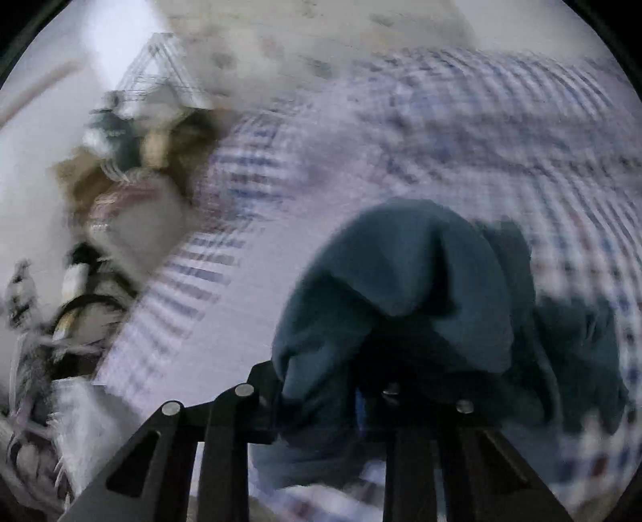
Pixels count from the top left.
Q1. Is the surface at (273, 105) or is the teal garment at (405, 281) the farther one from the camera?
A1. the surface at (273, 105)

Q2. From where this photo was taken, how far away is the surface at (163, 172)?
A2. 91.2 cm

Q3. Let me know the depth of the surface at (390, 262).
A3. 7.4 cm

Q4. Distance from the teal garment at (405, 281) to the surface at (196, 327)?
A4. 42.0 cm

